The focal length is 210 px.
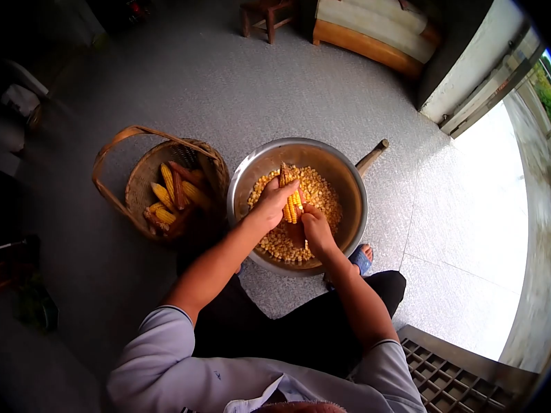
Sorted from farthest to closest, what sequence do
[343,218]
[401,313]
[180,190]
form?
[401,313] > [180,190] > [343,218]

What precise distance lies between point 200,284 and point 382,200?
0.909 metres

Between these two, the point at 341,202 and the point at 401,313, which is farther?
the point at 401,313

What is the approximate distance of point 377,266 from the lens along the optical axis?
0.887 meters

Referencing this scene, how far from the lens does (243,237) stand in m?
0.397

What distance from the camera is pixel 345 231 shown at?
0.542 metres

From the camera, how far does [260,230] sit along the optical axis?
1.379ft

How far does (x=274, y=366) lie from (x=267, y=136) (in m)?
0.962

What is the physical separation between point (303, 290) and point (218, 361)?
2.051 feet

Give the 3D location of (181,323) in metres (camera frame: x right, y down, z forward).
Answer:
(-0.145, 0.185, 0.272)

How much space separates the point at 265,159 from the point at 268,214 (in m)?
0.258

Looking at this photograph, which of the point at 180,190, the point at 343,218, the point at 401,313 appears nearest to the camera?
the point at 343,218

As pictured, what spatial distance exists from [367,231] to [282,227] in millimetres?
557

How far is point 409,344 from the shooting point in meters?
0.660

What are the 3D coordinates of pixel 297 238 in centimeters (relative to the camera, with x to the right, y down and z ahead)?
(5.0, 7.4, 48.1)

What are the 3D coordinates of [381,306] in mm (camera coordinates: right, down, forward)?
(217, 201, 356)

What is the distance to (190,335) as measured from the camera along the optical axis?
0.280m

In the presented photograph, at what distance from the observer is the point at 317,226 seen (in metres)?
0.433

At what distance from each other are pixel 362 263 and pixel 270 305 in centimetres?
43.2

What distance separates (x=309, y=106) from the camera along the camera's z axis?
1072 millimetres

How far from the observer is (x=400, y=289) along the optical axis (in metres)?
0.412

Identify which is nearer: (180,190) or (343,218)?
(343,218)

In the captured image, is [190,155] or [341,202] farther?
[190,155]
